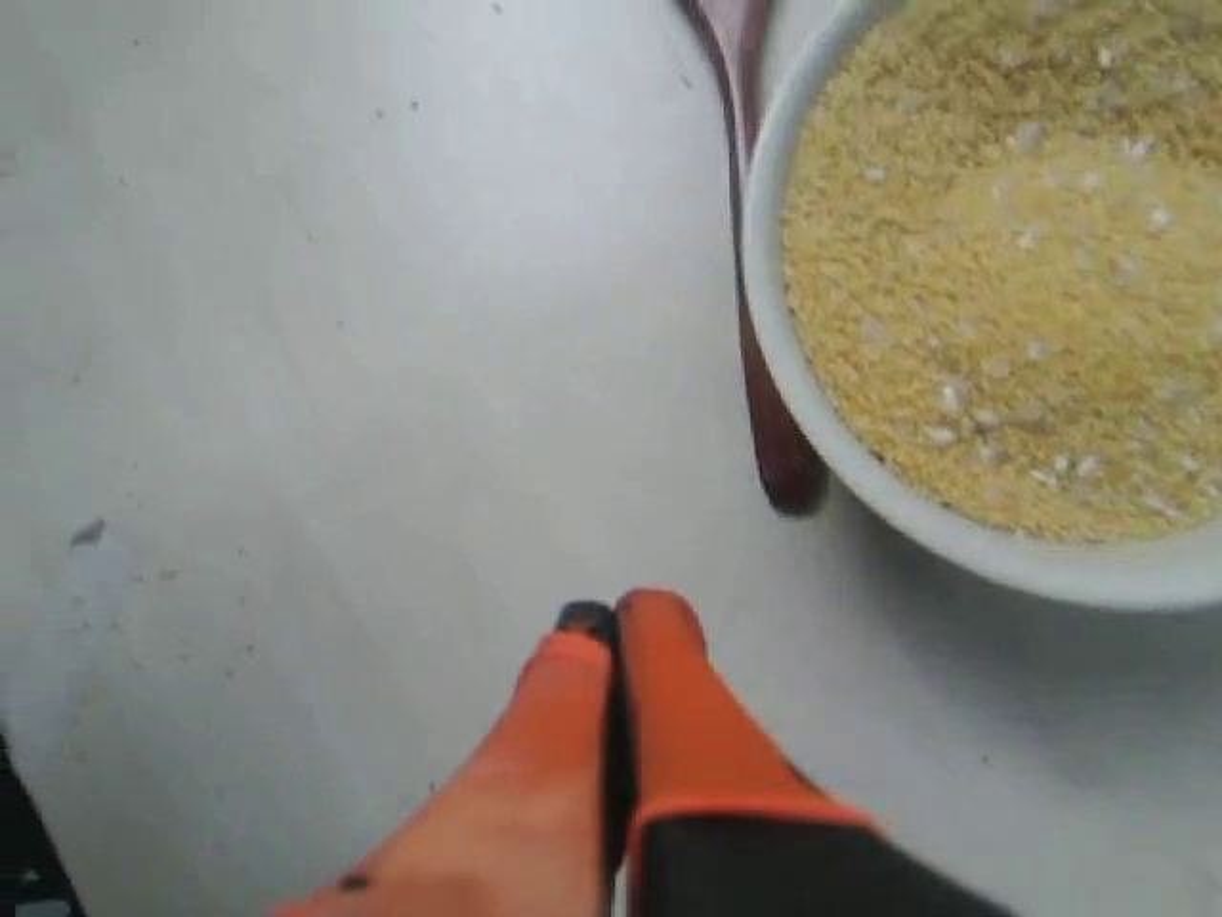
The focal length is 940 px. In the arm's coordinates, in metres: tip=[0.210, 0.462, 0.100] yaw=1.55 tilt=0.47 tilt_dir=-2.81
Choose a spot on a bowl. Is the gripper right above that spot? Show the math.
Bowl: at (1165, 574)
Going straight down, the gripper lands at: (683, 598)
Offset right in the image ≈ 0.085 m
Offset up in the image ≈ 0.013 m
Image right, in the arm's axes = (cos(yaw), sin(yaw)) = (cos(1.55), sin(1.55)) = (0.021, 1.000)
Image up, in the arm's axes = (-sin(yaw), cos(yaw)) = (-1.000, 0.021)
Move = offset right × image right + offset up × image up = 0.085 × (0.021, 1.000) + 0.013 × (-1.000, 0.021) = (-0.011, 0.085) m
New position = tip + move = (0.210, 0.462) + (-0.011, 0.085) = (0.199, 0.547) m
Length of the move = √((-0.011)² + 0.085²) = 0.086 m
Lined up (within 0.02 m)? 0.086 ≥ 0.02, so no
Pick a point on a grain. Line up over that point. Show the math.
Grain: at (1003, 285)
Going straight down, the gripper lands at: (683, 598)
Offset right in the image ≈ 0.062 m
Offset up in the image ≈ 0.064 m
Image right, in the arm's axes = (cos(yaw), sin(yaw)) = (cos(1.55), sin(1.55)) = (0.021, 1.000)
Image up, in the arm's axes = (-sin(yaw), cos(yaw)) = (-1.000, 0.021)
Move = offset right × image right + offset up × image up = 0.062 × (0.021, 1.000) + 0.064 × (-1.000, 0.021) = (-0.063, 0.063) m
New position = tip + move = (0.210, 0.462) + (-0.063, 0.063) = (0.147, 0.525) m
Length of the move = √((-0.063)² + 0.063²) = 0.089 m
Already lined up (within 0.02 m)? 0.089 ≥ 0.02, so no
